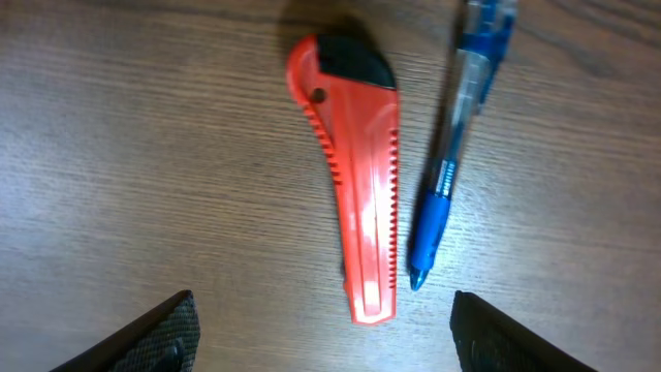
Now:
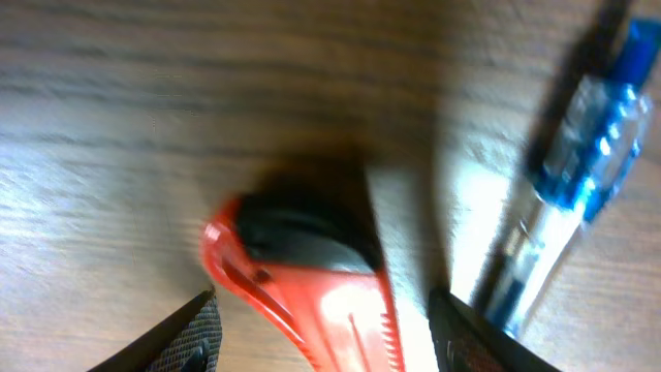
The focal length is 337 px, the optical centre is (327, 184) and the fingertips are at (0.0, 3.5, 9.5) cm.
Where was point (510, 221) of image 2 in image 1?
[447, 82]
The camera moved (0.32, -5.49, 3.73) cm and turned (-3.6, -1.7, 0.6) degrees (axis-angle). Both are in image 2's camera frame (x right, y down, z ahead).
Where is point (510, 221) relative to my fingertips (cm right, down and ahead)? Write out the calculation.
In image 1: (447, 82)
Lens distortion: small
With the camera's turn undone = (447, 82) rotated by (3.6, 1.7, -0.6) degrees = (460, 56)
Disparity in y = 56 - 221 = -165 px
Pixels from centre = 56 - 184 = -128 px
Depth = (focal length · move down - pixels from centre · move ahead) / disparity = (337 · (-5.49) - (-128) · 3.73) / (-165) = (-1850.13 - (-477.44)) / (-165) = -1372.69 / (-165) = 8.3 cm
Right of the camera = (x - centre x) · depth / focal length = (510 - 327) · 8.3 / 337 = 4.5 cm
Down from the camera = (y - centre y) · depth / focal length = (221 - 184) · 8.3 / 337 = 0.9 cm
Offset = (right, down, depth) - fingertips = (4.5, 0.9, 8.3) - (0.0, 3.5, 9.5) = (4.5, -2.6, -1.2) cm
If I closed now, would that point be between the fingertips? no
